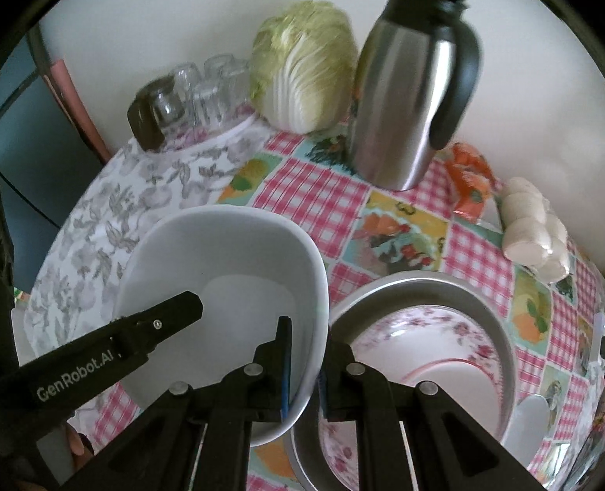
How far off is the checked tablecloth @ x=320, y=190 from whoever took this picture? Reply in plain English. About 30 centimeters from the camera.
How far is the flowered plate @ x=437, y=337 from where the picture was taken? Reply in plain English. Somewhere near 18 centimeters.
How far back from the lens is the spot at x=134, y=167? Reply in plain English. 34 centimeters, roughly.
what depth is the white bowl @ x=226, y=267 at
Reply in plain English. I'd say 14 centimeters.
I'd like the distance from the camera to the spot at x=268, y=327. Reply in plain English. It's roughly 14 centimeters from the lens.
